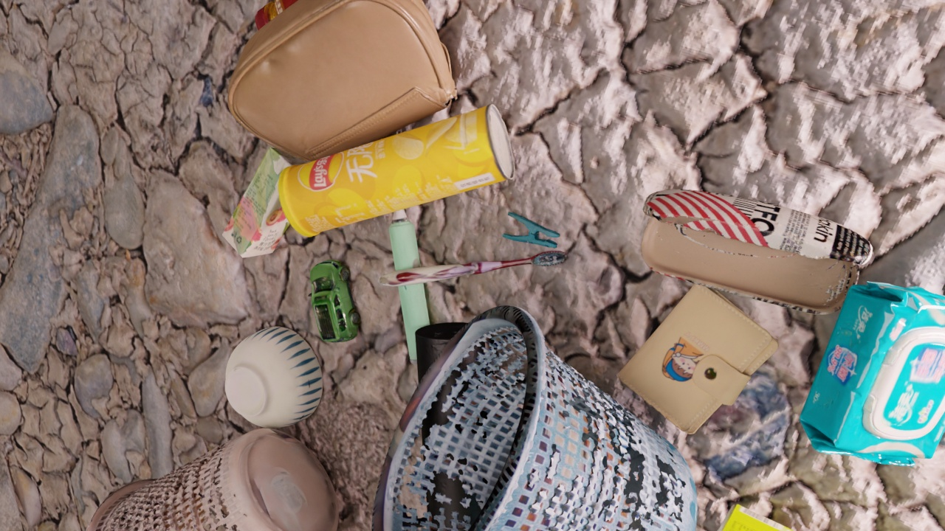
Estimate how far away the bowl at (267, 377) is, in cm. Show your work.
Edge pixels: (273, 326), (273, 428)
Real size across the line of sight ≈ 11.6 cm
Apparent size = 428 − 326 = 102 px
Focal length ≈ 680 px
Depth = focal length × real size / apparent size = 680 × 11.6 / 102 = 77.3 cm
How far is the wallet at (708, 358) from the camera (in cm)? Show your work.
Edge pixels: (739, 309), (656, 410)
Real size across the line of sight ≈ 11.1 cm
Apparent size = √((739 − 656)² + (410 − 309)²) = 131 px
Depth = focal length × real size / apparent size = 680 × 11.1 / 131 = 57.6 cm
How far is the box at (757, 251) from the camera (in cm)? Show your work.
Edge pixels: (644, 206), (870, 263)
Real size across the line of sight ≈ 18.2 cm
Apparent size = √((870 − 644)² + (263 − 206)²) = 233 px
Depth = focal length × real size / apparent size = 680 × 18.2 / 233 = 53.1 cm
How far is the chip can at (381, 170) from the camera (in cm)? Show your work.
Edge pixels: (281, 208), (509, 139)
Real size across the line of sight ≈ 22.1 cm
Apparent size = √((509 − 281)² + (208 − 139)²) = 238 px
Depth = focal length × real size / apparent size = 680 × 22.1 / 238 = 63.1 cm
